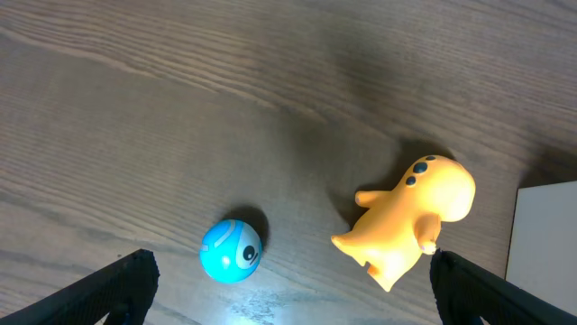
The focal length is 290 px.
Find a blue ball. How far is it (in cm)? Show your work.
Position in the image: (231, 248)
Edges: (208, 274), (253, 228)
Apparent span = √((253 - 208)² + (274 - 228)²) = 64 px
Real span ≈ 5.7 cm
Depth = focal length · real span / apparent span = 290 · 5.7 / 64 = 25.8 cm
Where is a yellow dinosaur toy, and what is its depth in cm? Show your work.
Position in the image: (393, 234)
Edges: (359, 263), (451, 160)
Apparent span = √((451 - 359)² + (263 - 160)²) = 138 px
Real span ≈ 12.8 cm
Depth = focal length · real span / apparent span = 290 · 12.8 / 138 = 26.9 cm
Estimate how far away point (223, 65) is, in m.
0.361
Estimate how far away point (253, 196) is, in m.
0.328
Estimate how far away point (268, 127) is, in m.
0.343
